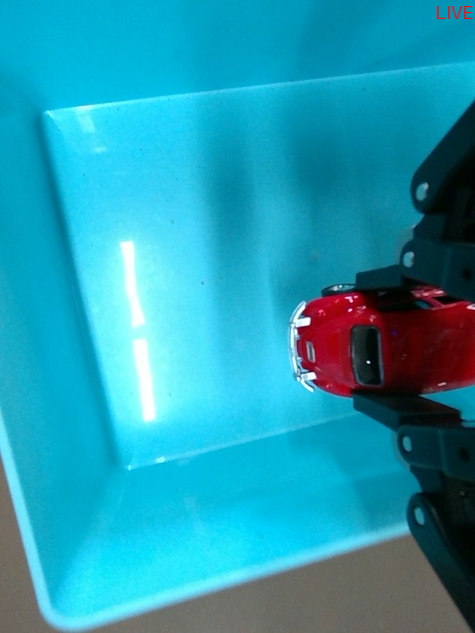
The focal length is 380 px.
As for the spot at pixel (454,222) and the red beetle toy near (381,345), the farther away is the red beetle toy near (381,345).
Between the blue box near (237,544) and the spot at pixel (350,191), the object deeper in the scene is the spot at pixel (350,191).
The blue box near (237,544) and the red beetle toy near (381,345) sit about 106 mm from each other.
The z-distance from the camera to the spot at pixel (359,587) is 273 mm.
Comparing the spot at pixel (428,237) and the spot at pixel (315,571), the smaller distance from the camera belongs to the spot at pixel (428,237).
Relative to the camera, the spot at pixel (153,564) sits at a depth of 162 mm.
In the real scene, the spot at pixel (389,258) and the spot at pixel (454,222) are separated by 156 mm, point to point.
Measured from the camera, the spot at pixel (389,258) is 254 mm away.
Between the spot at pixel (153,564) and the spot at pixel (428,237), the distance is 166 mm.
